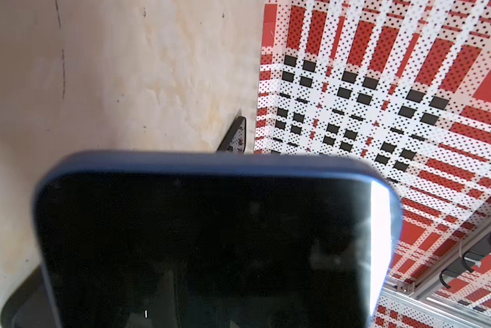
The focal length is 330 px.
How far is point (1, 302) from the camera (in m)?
0.18
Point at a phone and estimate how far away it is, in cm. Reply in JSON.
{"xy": [219, 261], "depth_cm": 6.7}
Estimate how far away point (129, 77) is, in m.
0.23
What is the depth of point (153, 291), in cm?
7.0
